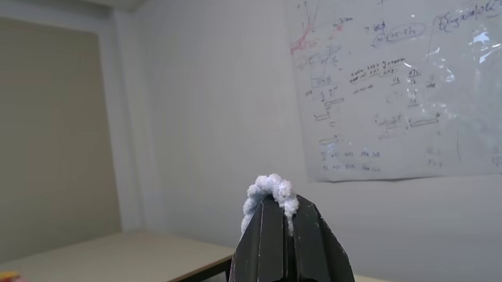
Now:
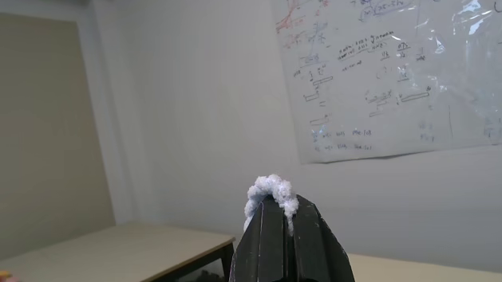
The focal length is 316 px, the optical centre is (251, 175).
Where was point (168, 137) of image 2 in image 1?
[179, 148]
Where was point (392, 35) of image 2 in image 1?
[403, 62]
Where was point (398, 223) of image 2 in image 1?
[403, 246]
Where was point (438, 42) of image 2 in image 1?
[448, 71]
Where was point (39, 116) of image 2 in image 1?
[56, 122]
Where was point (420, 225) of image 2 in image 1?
[426, 249]
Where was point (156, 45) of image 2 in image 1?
[173, 59]
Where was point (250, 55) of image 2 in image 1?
[263, 73]
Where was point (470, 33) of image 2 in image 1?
[480, 64]
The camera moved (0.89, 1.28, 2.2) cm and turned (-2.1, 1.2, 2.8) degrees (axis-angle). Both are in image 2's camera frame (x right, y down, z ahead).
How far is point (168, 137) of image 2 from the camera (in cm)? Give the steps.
In image 1: (179, 148)
Lens distortion: small
With the camera's turn undone = (179, 148) rotated by (2.1, -1.2, -2.8) degrees = (170, 140)
Shift in y = 140 − 137 = 3 px, too small to triangulate
Estimated depth ≈ 185.6 cm
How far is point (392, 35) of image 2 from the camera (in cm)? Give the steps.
In image 1: (403, 62)
Lens distortion: small
With the camera's turn undone = (403, 62) rotated by (2.1, -1.2, -2.8) degrees = (391, 43)
Shift in y = 43 − 35 = 8 px, too small to triangulate
Estimated depth ≈ 94.1 cm
